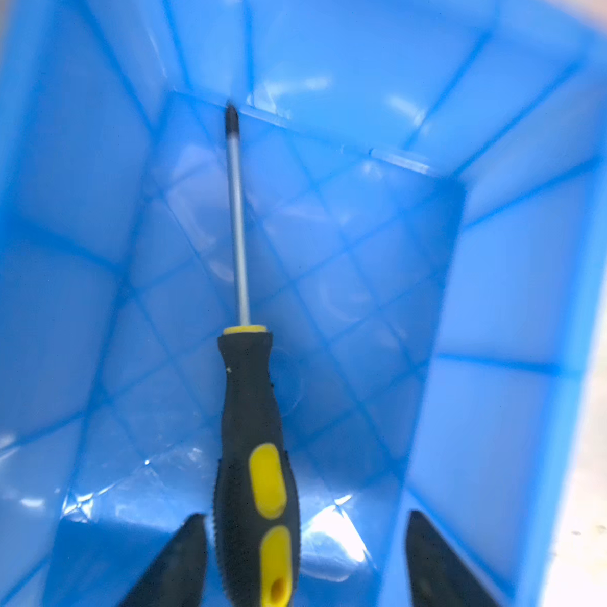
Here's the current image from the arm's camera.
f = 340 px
- Could you tell me how far to the left or right the yellow-and-black screwdriver is from the fingers (cm)?
- Left by 1.3 cm.
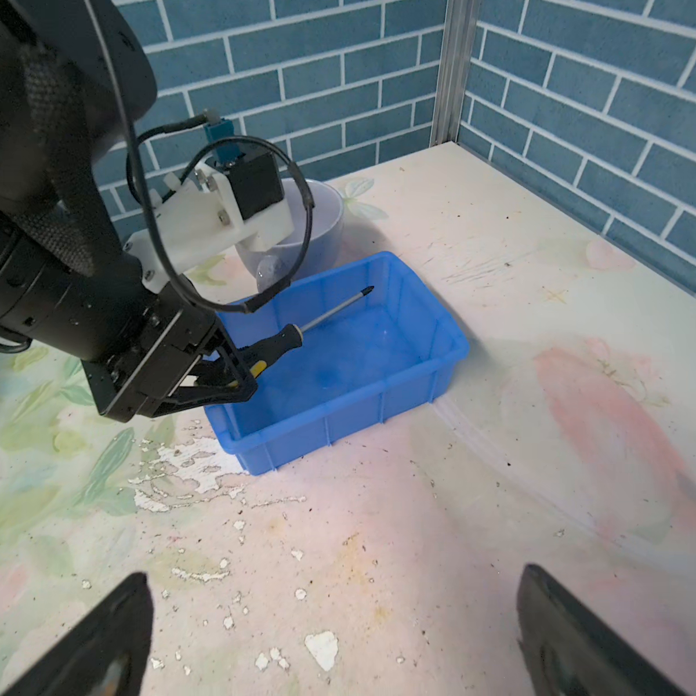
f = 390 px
- Could you tell me how far to the left or right the screwdriver is from the fingers (cm)?
- Left by 4.4 cm.
